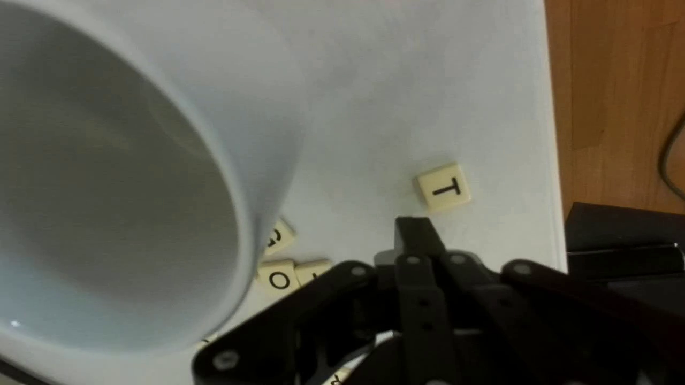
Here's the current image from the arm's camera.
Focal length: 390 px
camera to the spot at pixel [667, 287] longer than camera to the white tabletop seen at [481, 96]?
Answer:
yes
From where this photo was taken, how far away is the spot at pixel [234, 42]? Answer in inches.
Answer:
4.2 in
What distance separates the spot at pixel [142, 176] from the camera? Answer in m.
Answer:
0.147 m
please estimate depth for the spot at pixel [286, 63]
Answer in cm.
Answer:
15.2 cm
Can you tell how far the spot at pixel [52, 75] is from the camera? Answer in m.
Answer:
0.119 m
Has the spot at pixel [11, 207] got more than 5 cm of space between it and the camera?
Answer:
yes
